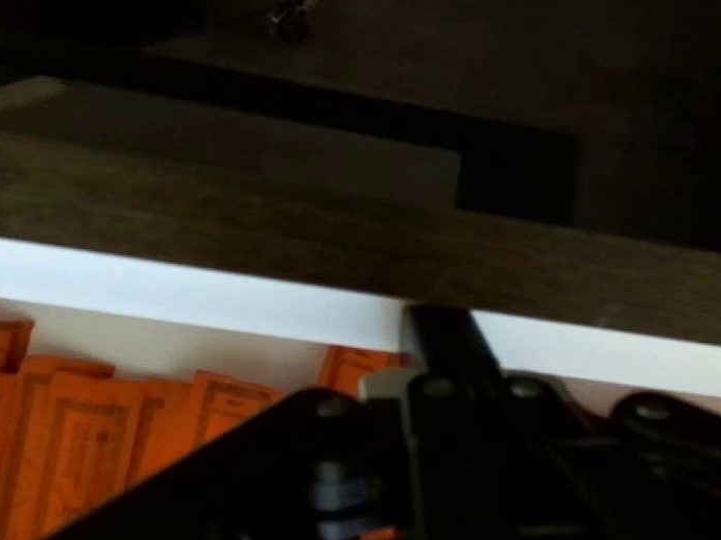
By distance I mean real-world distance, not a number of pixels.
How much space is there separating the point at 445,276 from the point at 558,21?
40.36 inches

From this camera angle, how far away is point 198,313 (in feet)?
0.553

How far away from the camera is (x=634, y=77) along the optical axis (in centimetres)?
113.1

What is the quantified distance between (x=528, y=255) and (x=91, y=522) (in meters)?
0.120

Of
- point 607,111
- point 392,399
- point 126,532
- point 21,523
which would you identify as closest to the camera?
point 126,532

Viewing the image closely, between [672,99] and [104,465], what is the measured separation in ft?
3.631

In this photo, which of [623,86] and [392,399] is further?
[623,86]

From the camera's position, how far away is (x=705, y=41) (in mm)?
1151

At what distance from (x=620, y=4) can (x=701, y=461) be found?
3.708ft

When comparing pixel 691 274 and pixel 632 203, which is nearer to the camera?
pixel 691 274

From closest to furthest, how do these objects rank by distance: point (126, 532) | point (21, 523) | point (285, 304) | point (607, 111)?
1. point (126, 532)
2. point (285, 304)
3. point (21, 523)
4. point (607, 111)

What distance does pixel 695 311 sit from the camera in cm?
18.8

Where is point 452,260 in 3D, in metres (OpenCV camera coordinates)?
(0.020, -0.002, 0.176)

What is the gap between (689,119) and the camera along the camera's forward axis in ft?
3.770

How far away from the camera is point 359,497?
0.122 m

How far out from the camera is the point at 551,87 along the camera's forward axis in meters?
1.107

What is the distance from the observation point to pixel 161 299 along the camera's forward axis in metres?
0.167

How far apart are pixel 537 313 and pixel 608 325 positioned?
1.7cm

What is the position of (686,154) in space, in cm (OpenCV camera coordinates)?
(46.4, -16.6, 115.0)

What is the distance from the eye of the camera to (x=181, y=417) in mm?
217

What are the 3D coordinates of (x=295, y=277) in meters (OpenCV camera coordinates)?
(-0.015, 0.002, 0.170)

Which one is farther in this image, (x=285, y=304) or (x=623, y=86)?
(x=623, y=86)

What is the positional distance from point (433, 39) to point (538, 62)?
15.4cm
